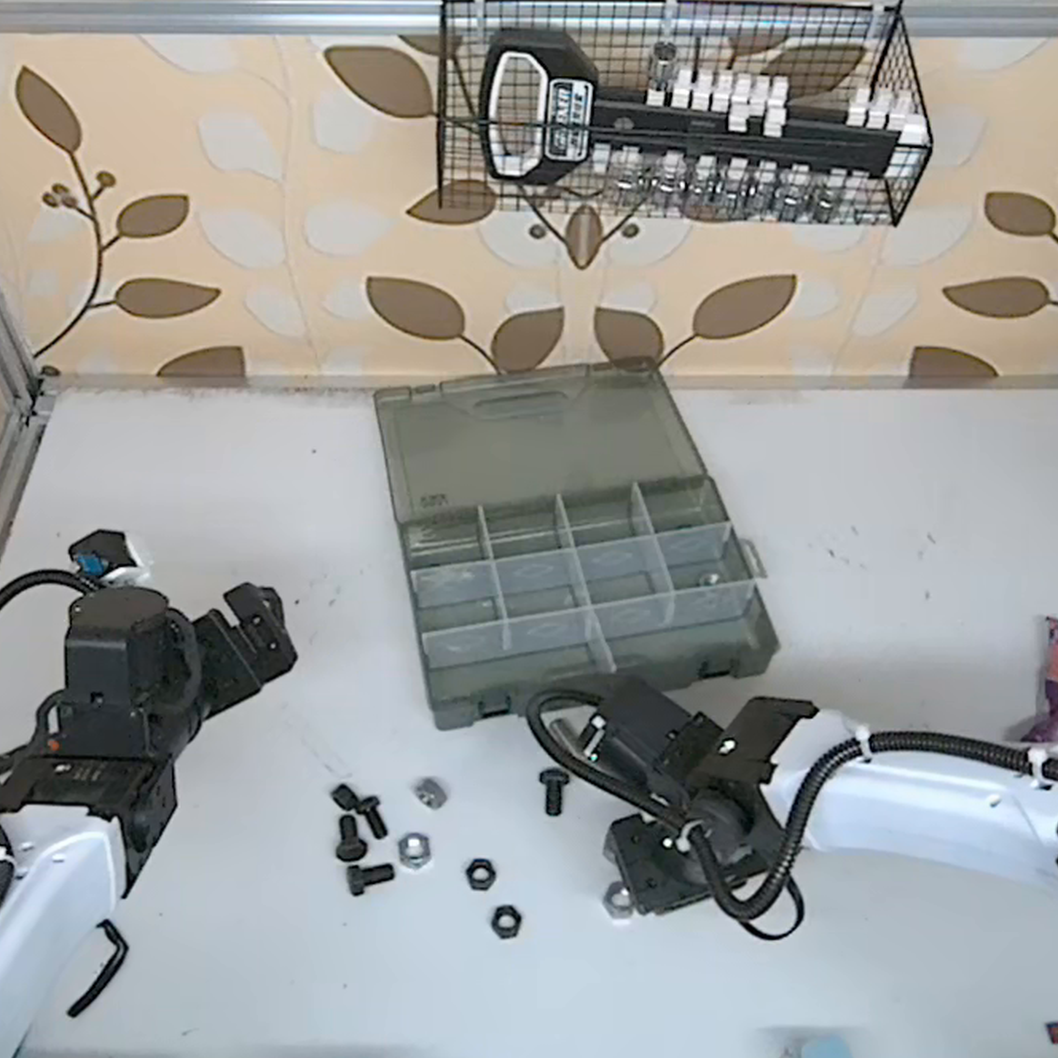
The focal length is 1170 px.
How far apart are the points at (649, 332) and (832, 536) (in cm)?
28.4
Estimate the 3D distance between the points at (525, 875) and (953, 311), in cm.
71.4
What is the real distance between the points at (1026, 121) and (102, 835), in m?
0.93
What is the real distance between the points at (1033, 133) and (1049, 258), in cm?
15.2
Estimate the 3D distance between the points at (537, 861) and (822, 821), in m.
0.35
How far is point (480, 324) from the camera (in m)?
1.21
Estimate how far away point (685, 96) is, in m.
0.83
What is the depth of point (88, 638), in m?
0.65
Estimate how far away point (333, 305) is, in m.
1.19
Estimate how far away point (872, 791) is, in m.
0.59
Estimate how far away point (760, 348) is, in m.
1.23
